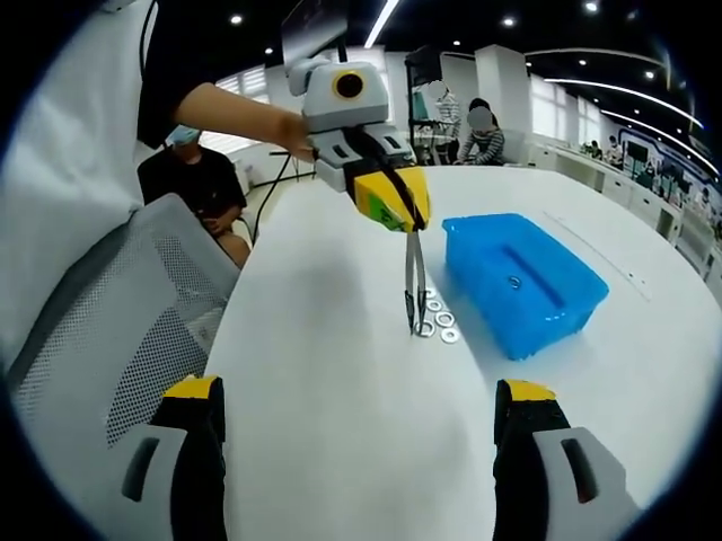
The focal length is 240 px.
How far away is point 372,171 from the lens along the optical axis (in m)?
0.15

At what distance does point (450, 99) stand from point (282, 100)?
3.17 meters

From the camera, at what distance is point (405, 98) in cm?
336.3

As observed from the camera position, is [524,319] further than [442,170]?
No

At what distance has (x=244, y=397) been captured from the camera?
0.15m

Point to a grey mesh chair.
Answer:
(125, 339)

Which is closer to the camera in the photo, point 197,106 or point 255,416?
point 255,416

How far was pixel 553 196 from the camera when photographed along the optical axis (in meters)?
0.47

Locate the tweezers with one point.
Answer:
(414, 283)

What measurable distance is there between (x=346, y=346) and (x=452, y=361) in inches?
3.44

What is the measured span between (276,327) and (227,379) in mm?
71

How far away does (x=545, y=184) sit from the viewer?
1.868ft

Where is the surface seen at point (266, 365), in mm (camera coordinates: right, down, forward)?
(-81, 77, 180)

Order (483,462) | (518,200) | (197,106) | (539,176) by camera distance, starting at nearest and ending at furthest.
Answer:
(483,462) < (197,106) < (518,200) < (539,176)

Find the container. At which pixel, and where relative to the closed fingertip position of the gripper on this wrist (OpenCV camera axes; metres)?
(553, 306), offset (0.195, -0.030, 0.063)

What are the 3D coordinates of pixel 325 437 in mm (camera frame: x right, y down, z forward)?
(-24, 107, 129)

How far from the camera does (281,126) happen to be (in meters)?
0.23

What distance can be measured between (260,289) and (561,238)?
0.47 m

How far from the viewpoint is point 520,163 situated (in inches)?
68.80

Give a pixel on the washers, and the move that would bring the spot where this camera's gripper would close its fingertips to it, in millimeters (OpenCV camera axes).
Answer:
(439,319), offset (66, -22, 80)

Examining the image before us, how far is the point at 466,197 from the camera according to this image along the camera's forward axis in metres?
0.46
